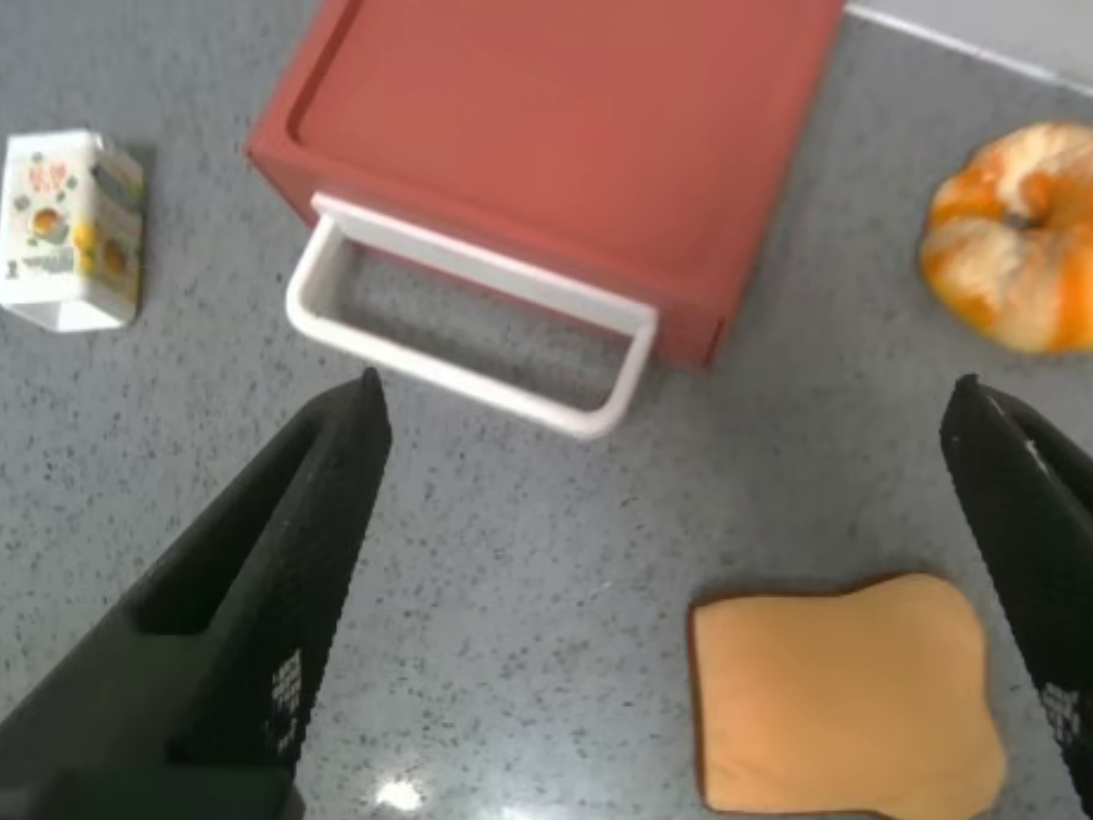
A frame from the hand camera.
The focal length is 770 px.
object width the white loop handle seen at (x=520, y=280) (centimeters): 5.6
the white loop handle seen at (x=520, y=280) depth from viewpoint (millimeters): 310
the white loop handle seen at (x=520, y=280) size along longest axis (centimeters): 15.1
